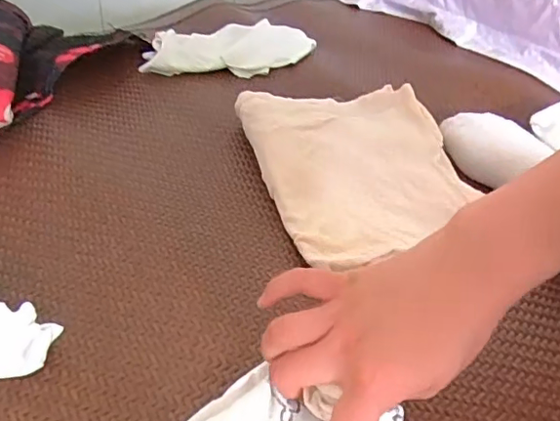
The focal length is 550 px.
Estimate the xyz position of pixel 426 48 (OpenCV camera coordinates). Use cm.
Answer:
(21.6, -23.8, 80.1)

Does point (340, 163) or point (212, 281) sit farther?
point (340, 163)

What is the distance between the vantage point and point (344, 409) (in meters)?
0.272

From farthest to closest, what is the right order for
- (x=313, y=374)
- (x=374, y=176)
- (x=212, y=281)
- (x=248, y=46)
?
(x=248, y=46) > (x=374, y=176) > (x=212, y=281) > (x=313, y=374)

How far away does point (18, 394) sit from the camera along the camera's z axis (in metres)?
0.307

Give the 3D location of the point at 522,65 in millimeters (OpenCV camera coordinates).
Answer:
(331, -197, 744)

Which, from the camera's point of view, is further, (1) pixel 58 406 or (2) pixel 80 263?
(2) pixel 80 263

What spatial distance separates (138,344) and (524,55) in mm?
666

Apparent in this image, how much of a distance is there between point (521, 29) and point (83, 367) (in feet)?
2.376

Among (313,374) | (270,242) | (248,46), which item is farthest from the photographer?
(248,46)

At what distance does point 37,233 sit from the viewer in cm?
41.1

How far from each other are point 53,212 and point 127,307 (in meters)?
0.121

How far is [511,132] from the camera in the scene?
0.573 meters

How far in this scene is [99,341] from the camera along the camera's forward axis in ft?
1.120

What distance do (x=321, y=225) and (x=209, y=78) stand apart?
0.991 ft

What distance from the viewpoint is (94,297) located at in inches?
14.53

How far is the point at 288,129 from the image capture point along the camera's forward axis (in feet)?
1.601

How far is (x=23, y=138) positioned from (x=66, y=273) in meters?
0.181

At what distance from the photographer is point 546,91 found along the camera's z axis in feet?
2.265

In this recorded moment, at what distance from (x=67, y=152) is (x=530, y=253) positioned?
395mm

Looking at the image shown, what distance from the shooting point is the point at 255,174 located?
0.497 meters

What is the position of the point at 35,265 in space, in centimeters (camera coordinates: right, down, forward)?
(-17.4, 3.9, 38.7)

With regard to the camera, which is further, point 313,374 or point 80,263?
point 80,263
